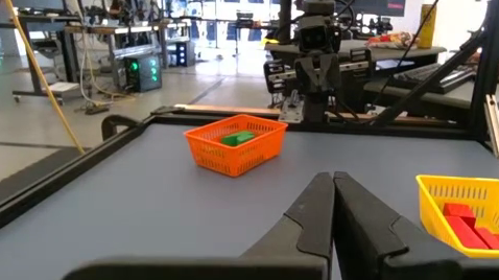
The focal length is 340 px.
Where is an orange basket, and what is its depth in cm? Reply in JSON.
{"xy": [230, 160], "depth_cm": 51.6}
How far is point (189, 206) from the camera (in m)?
0.450
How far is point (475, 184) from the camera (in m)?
0.426
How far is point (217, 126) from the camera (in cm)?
61.3
